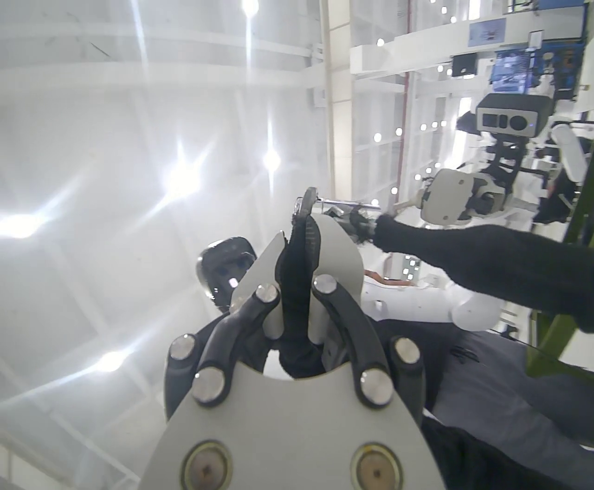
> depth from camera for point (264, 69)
12.5 feet.
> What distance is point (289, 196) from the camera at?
15.2 feet.
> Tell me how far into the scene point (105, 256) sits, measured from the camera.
10.6 feet.
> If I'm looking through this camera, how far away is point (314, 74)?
13.9 feet.
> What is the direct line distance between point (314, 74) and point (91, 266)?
16.7 feet.
